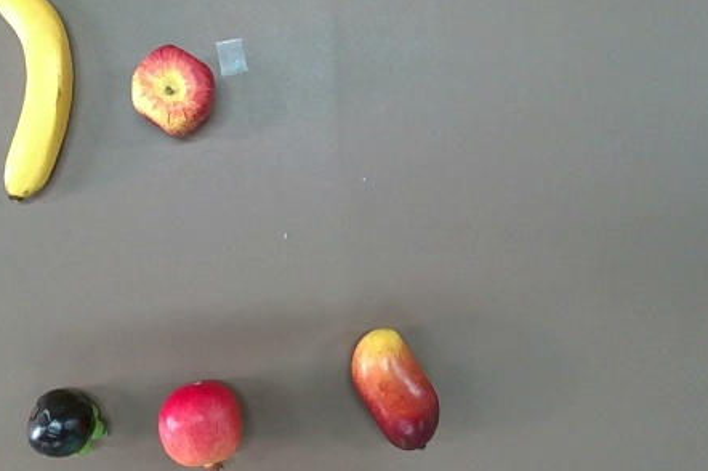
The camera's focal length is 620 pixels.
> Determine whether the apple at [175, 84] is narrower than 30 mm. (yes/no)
no
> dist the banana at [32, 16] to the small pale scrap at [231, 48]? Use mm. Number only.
168
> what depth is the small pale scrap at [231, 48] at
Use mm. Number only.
553
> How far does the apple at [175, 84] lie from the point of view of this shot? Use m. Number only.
0.505
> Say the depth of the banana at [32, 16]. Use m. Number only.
0.517
